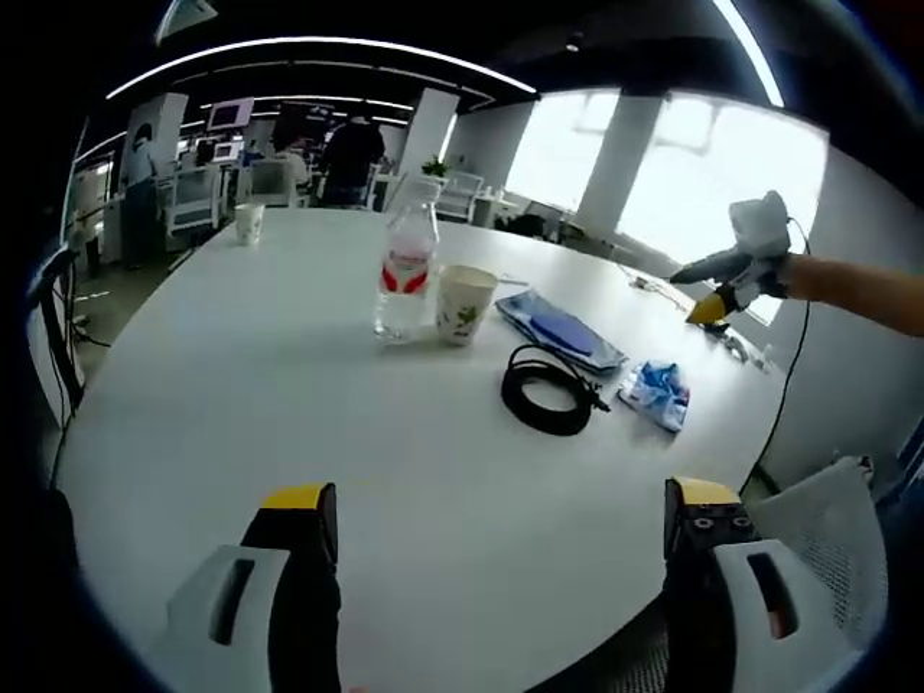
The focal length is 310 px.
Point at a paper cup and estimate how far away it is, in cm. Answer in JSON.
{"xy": [465, 303], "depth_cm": 33.5}
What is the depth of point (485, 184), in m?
4.62
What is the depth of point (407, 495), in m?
0.19
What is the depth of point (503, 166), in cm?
420.6
